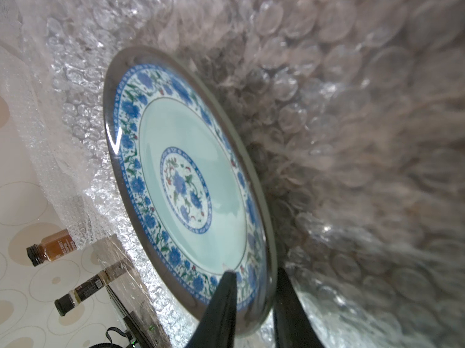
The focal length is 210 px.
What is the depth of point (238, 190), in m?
0.094
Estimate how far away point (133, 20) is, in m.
0.111
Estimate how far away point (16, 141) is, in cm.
52.4
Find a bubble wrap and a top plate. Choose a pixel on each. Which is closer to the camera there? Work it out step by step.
Bubble wrap: at (380, 87), depth ≈ 5.2 cm
Top plate: at (188, 181), depth ≈ 12.1 cm
Depths: 5.2 < 12.1
Closer: bubble wrap
